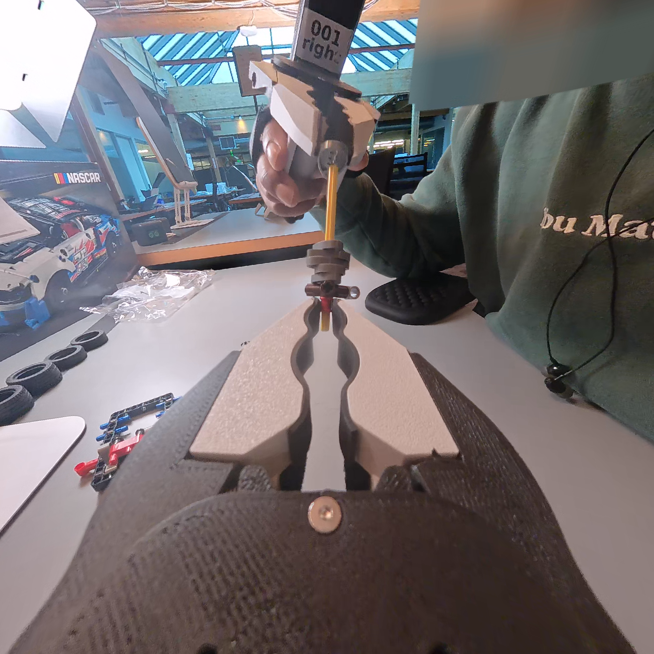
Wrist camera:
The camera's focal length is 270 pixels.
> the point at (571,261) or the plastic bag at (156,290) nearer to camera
The point at (571,261) is closer to the camera.
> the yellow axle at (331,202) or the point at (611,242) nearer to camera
The yellow axle at (331,202) is closer to the camera.
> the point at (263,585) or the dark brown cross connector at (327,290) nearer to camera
The point at (263,585) is closer to the camera.
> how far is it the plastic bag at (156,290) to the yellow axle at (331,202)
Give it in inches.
21.8 inches
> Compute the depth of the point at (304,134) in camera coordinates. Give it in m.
Around 0.143 meters.
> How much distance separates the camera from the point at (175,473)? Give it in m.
I'd say 0.060 meters.
